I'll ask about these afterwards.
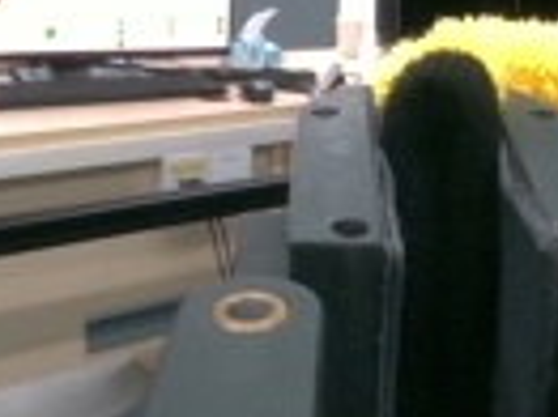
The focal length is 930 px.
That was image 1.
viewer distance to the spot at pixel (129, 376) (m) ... 2.2
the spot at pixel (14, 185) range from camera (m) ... 1.4
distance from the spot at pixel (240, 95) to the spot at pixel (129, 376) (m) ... 0.8
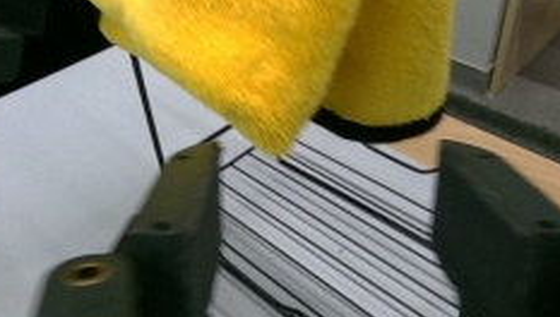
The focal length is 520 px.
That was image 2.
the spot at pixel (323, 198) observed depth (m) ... 0.4
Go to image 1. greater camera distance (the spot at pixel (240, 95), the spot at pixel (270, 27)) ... spot at pixel (270, 27)
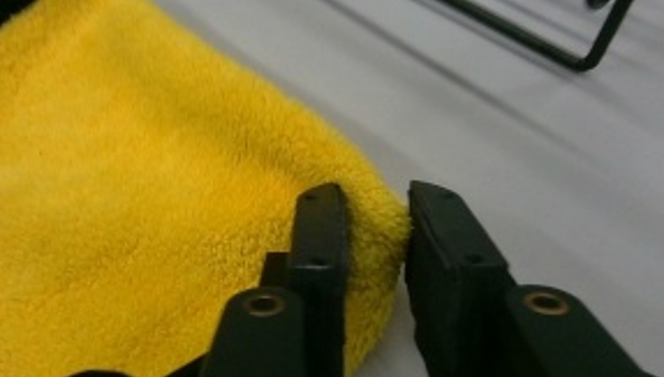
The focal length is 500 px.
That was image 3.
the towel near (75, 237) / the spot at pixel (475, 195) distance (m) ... 0.1
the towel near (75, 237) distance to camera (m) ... 0.1
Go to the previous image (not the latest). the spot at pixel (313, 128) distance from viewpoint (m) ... 0.5
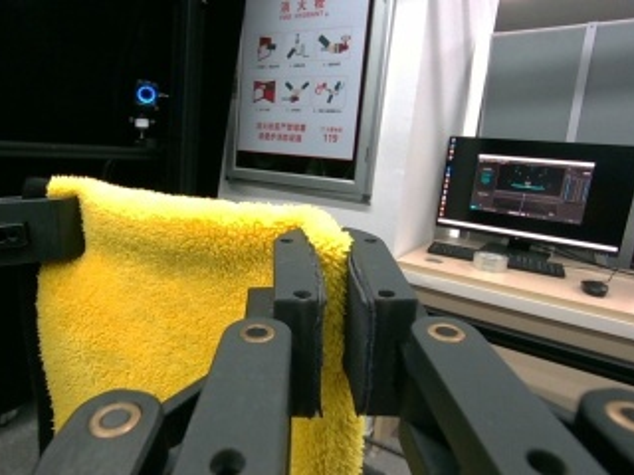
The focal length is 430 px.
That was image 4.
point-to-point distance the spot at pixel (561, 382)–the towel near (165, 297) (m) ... 1.4
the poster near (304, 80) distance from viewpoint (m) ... 1.5
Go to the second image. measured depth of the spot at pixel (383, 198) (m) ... 0.4
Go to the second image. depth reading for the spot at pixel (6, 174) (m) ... 0.4
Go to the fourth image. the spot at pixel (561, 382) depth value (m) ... 1.3
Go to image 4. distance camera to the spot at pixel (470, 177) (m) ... 1.7
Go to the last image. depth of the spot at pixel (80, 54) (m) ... 1.2
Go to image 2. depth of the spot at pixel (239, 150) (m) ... 0.5
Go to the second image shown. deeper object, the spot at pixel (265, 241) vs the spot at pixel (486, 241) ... spot at pixel (265, 241)
